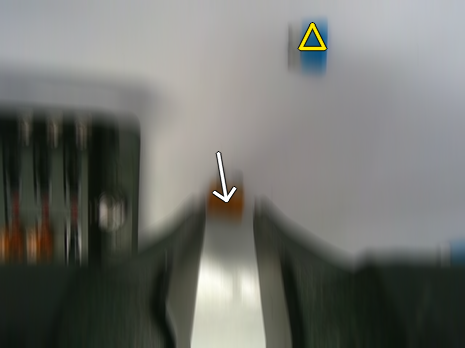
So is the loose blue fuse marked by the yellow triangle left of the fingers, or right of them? right
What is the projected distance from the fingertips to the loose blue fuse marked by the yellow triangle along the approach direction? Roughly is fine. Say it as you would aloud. six centimetres
